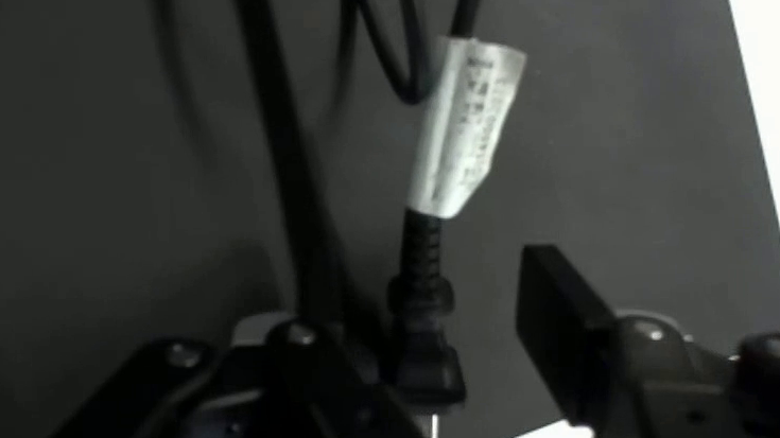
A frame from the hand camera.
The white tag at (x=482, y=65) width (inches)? Roughly 0.6 inches.
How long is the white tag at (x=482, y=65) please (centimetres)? Roughly 3.5 centimetres.
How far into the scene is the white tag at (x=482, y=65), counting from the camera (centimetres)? Roughly 14.6 centimetres.
